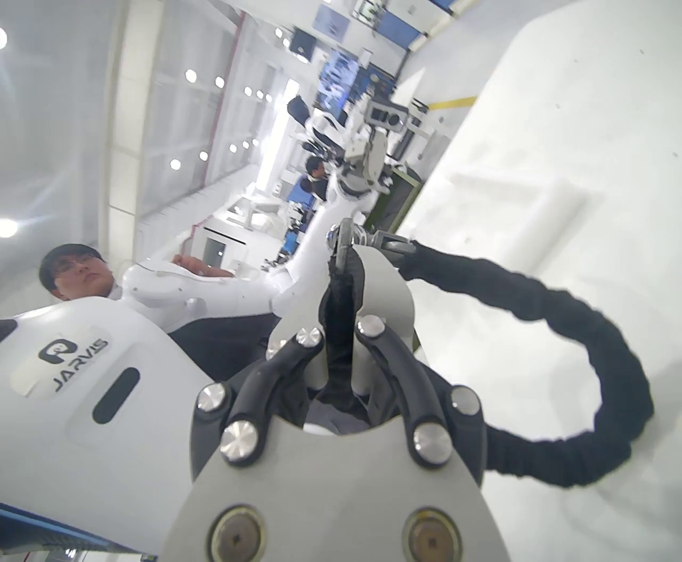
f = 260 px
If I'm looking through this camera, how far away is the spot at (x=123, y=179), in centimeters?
389.3 cm
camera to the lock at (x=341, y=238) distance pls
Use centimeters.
13.1 cm
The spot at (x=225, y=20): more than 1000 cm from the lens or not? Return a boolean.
false
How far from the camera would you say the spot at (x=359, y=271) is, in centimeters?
11.3 cm
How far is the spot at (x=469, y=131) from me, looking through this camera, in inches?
21.4 in
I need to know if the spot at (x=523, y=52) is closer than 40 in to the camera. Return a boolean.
true
